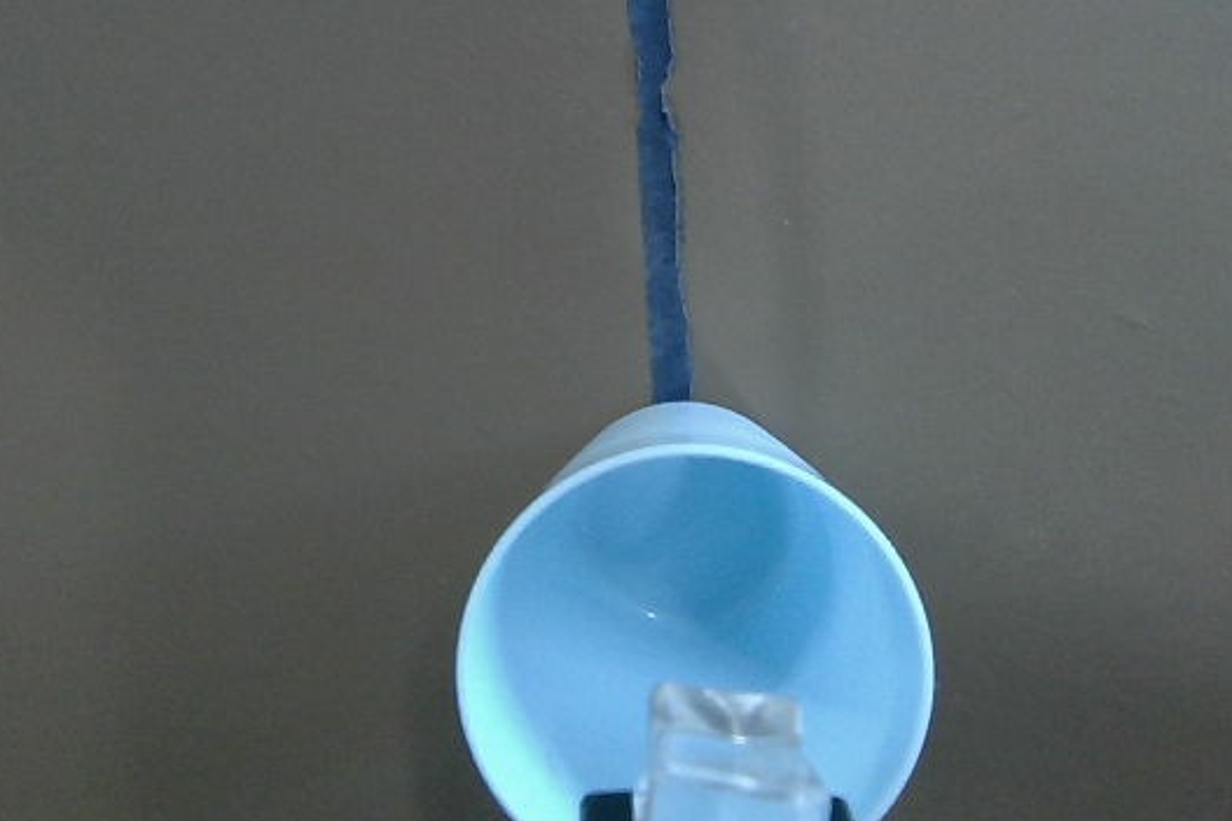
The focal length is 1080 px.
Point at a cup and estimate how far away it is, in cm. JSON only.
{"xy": [690, 555], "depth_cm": 25.2}
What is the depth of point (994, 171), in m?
0.247
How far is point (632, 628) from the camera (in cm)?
24.8
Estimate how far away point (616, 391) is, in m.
0.255
